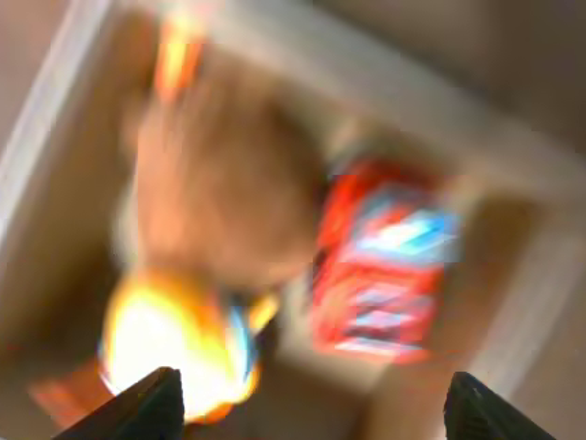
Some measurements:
- Which way is the red toy at (381, 273) from the gripper, left or right? Tell me briefly.
- It's right for the red toy at (381, 273).
- From the jaws, how far left or right is the yellow-orange toy at (171, 335)? Tell me briefly.
- 5.8 cm left, roughly.
- What's the z-distance of the yellow-orange toy at (171, 335) from the camera? Tell me briefly.
- 18.5 cm from the camera.
- How much reach is still needed along the approach axis to get level with the red toy at (381, 273)? Tell me briefly.
- 9.4 cm from the fingertips.
